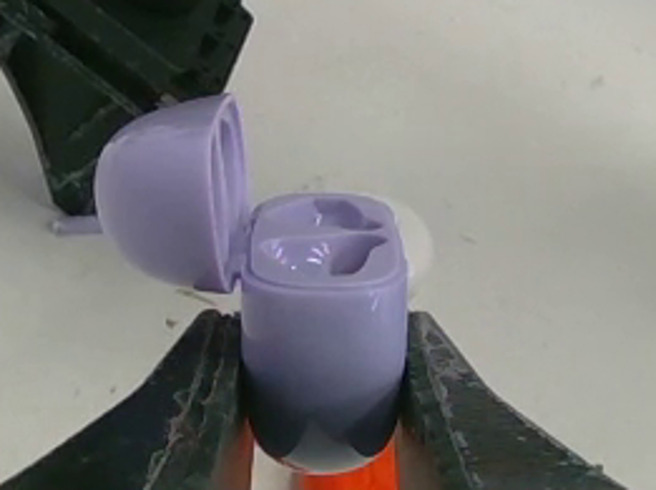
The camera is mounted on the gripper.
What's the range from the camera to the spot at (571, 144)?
50.1 cm
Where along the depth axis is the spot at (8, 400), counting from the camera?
31.4 cm
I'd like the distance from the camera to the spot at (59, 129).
34.0 cm
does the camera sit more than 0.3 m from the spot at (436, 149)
yes
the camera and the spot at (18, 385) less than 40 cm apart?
yes
